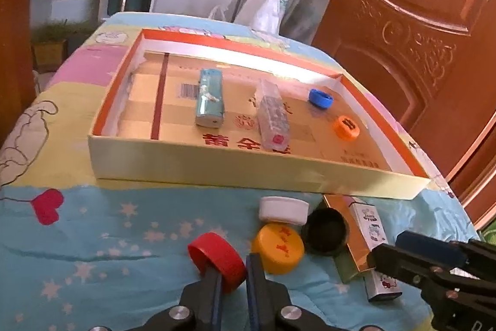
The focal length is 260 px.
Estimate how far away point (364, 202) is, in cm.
21.0
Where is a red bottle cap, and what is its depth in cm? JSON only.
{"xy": [217, 261], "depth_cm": 11.0}
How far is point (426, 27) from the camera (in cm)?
50.0
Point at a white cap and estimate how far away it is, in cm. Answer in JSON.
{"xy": [283, 209], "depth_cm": 14.8}
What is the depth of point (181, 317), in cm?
7.7
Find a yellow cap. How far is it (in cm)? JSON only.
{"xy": [278, 247], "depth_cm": 14.5}
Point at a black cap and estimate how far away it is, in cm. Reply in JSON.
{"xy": [327, 232], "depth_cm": 15.8}
